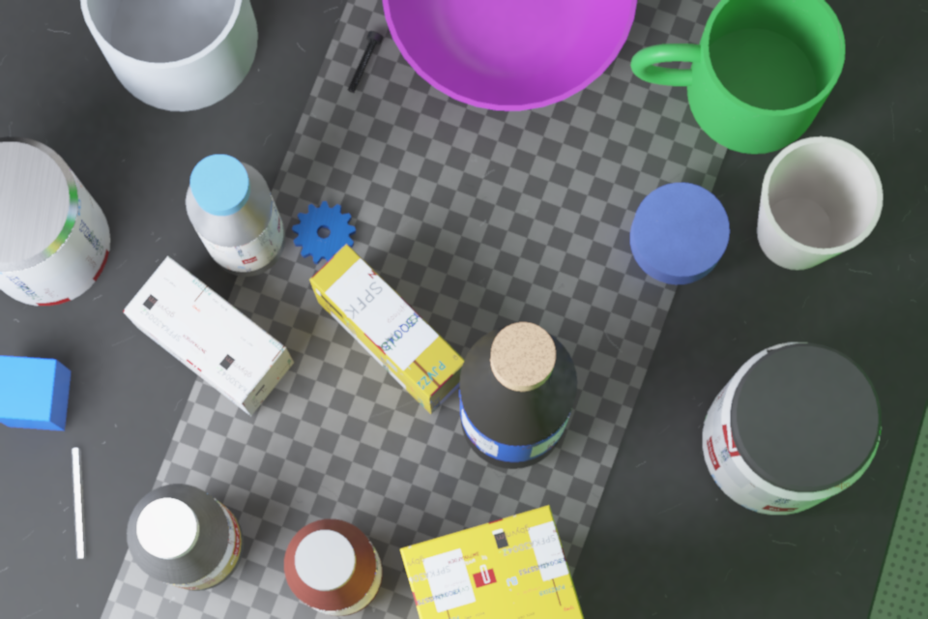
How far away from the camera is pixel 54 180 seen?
112.0cm

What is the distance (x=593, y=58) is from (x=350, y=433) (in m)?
0.259

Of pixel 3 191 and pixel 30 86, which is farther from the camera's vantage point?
pixel 30 86

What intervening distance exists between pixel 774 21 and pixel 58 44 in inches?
16.65

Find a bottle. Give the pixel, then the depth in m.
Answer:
[185,538], 1.070 m

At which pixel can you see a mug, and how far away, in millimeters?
(755,70), 1238 millimeters

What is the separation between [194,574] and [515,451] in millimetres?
180

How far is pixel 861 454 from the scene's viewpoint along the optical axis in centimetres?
108.6

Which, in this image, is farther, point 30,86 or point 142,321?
point 30,86

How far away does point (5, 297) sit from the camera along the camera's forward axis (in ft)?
4.006

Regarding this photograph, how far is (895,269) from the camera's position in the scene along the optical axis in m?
1.223

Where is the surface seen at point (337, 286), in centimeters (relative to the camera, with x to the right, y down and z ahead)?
(-6.9, -1.2, 114.8)

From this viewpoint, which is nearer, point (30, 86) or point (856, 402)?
point (856, 402)

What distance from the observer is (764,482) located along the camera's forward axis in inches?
43.31

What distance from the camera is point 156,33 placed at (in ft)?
4.084

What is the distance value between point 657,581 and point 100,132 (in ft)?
1.370

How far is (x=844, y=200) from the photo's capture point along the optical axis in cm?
119.1

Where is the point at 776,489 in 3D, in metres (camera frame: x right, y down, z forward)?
(0.164, 0.094, 1.100)

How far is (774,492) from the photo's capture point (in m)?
1.101
